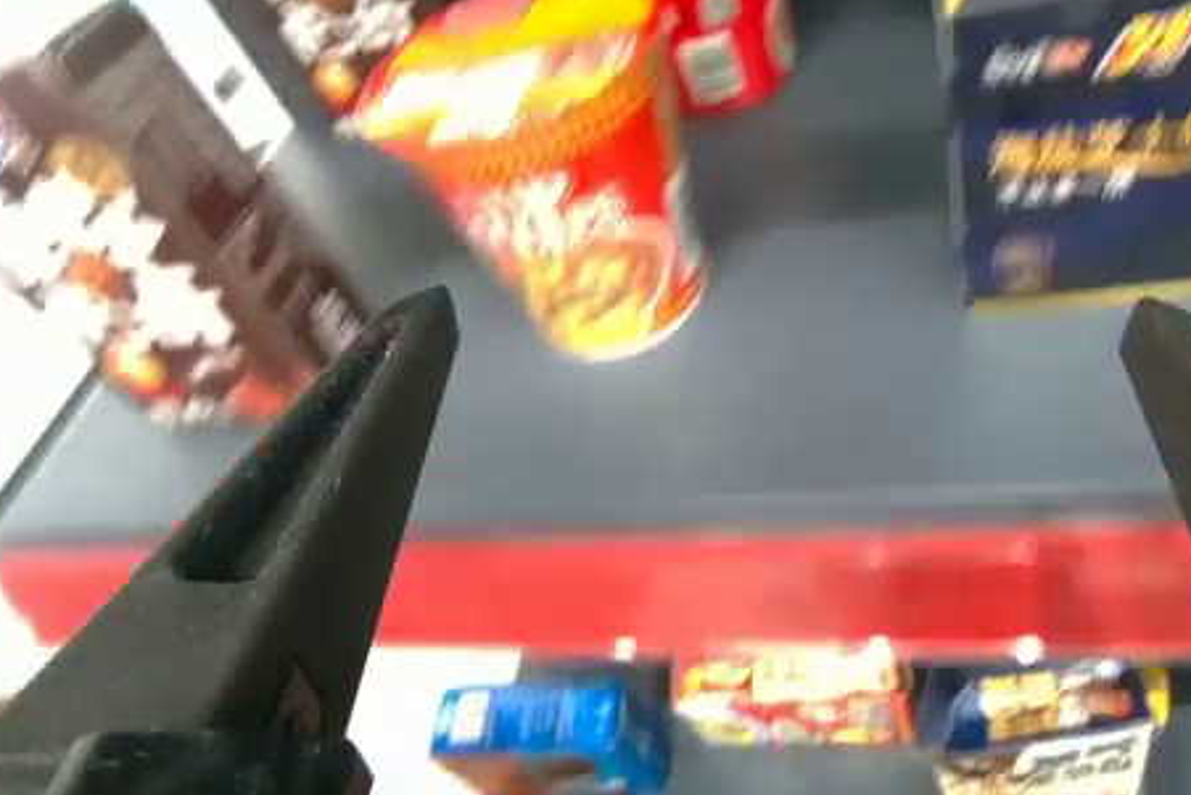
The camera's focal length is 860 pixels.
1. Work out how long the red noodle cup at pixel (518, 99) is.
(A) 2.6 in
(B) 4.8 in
B
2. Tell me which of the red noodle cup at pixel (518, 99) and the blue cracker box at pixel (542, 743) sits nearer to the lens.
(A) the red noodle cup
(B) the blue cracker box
A
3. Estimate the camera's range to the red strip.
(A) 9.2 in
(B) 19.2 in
A
